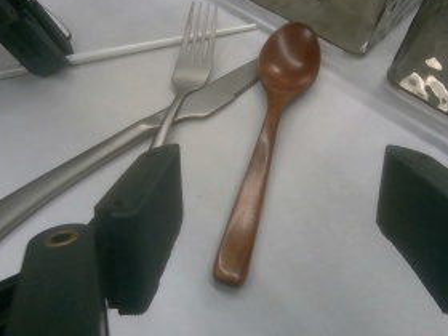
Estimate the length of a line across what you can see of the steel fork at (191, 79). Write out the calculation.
Real size: about 2.2 cm
Endpoints: (173, 74), (204, 83)
Size in the image = sqrt((204 - 173)^2 + (83 - 74)^2) = 32 px
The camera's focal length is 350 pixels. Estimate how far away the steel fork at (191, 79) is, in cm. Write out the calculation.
Distance from the camera = focal length * real size / size in the image = 350 * 2.2 / 32 = 24.1 cm
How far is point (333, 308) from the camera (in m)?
0.155
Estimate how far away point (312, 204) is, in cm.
18.5
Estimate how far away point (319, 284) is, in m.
0.161
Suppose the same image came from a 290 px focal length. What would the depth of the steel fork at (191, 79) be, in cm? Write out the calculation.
Distance from the camera = focal length * real size / size in the image = 290 * 2.2 / 32 = 19.9 cm
